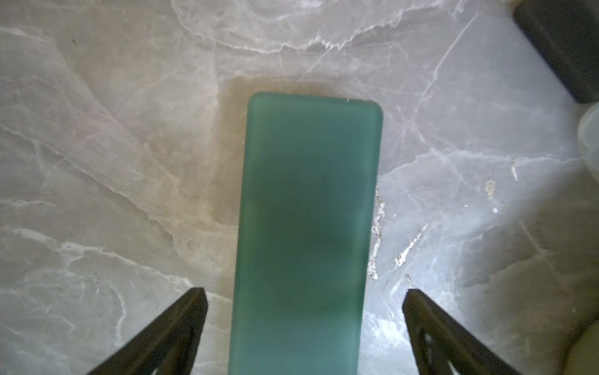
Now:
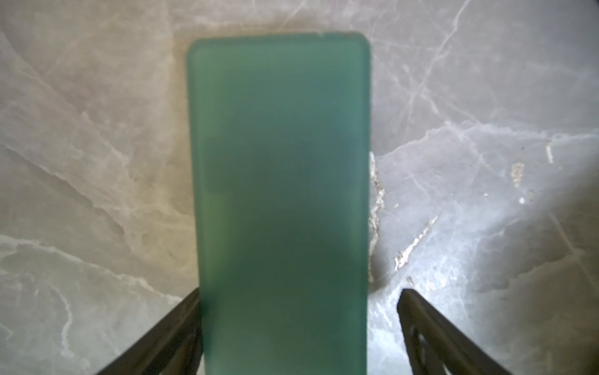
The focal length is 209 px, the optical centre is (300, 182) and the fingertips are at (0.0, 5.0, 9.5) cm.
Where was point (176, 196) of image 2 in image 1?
[216, 209]
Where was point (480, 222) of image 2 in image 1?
[463, 228]
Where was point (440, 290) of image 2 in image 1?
[432, 285]
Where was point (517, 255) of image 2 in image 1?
[494, 255]
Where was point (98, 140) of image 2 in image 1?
[156, 165]
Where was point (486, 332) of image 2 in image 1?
[473, 321]
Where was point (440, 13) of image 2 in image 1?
[423, 67]
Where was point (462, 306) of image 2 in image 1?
[452, 298]
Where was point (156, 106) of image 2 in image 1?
[203, 138]
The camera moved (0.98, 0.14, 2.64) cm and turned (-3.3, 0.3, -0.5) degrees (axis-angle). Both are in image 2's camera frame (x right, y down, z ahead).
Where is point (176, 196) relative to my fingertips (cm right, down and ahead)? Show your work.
In image 1: (216, 209)
Lens distortion: small
Without the rotation = (216, 209) rotated by (3.3, -0.3, 0.5) degrees = (215, 196)
Disparity in x = 215 - 176 = 39 px
Pixels from centre = 215 - 300 = -85 px
Depth = (focal length * move right - pixels from centre * move ahead) / disparity = (209 * 0.98 - (-85) * 2.64) / 39 = (204.82 - (-224.4)) / 39 = 429.22 / 39 = 11.0 cm
Right of the camera = (x - centre x) * depth / focal length = (176 - 300) * 11.0 / 209 = -6.5 cm
Down from the camera = (y - centre y) * depth / focal length = (196 - 182) * 11.0 / 209 = 0.7 cm
Offset = (right, down, depth) - fingertips = (-6.5, 0.7, 11.0) - (0.0, 5.0, 9.5) = (-6.5, -4.3, 1.5) cm
Between the fingers? no
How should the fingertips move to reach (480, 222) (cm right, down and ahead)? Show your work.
In image 1: (463, 228)
Lens distortion: small
Without the rotation = (463, 228) rotated by (3.3, -0.3, 0.5) degrees = (459, 217)
Disparity in x = 459 - 480 = -21 px
Pixels from centre = 459 - 300 = 159 px
Depth = (focal length * move right - pixels from centre * move ahead) / disparity = (209 * 0.98 - 159 * 2.64) / (-21) = (204.82 - 419.76) / (-21) = -214.94 / (-21) = 10.2 cm
Right of the camera ~ 8.8 cm
Down from the camera ~ 1.8 cm
Offset = (right, down, depth) - fingertips = (8.8, 1.8, 10.2) - (0.0, 5.0, 9.5) = (8.8, -3.2, 0.7) cm
Between the fingers? no
